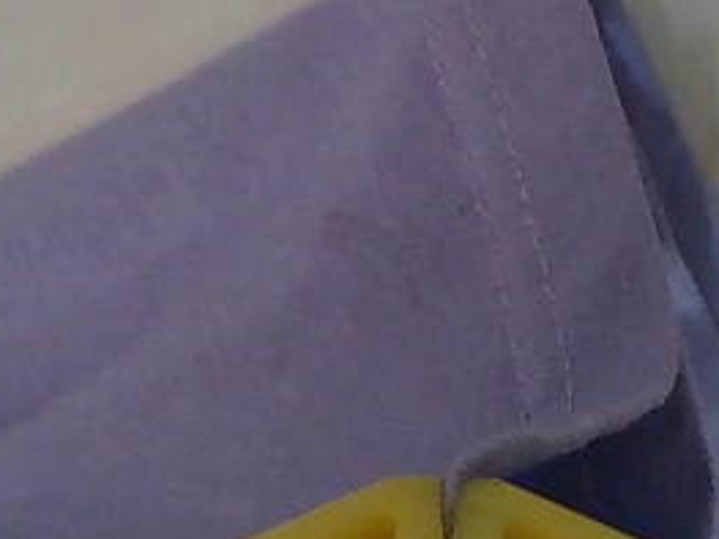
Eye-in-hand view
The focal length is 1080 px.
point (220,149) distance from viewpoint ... 0.169m
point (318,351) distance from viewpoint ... 0.165m
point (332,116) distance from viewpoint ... 0.161m
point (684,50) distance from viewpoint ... 0.145m
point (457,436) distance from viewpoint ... 0.157m
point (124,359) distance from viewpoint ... 0.178m
